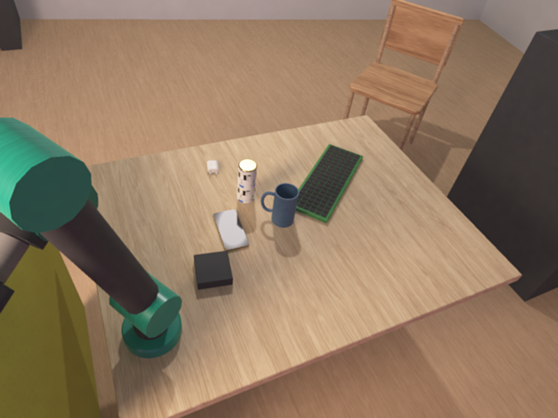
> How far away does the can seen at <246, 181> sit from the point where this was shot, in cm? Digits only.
119.4
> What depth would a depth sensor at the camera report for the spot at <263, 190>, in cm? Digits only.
131.2
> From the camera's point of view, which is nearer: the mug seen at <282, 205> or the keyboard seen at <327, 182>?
mug
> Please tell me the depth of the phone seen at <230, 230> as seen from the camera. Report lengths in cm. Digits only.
117.5
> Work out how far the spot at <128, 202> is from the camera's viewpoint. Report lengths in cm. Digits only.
122.1
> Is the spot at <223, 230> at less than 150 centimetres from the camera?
yes
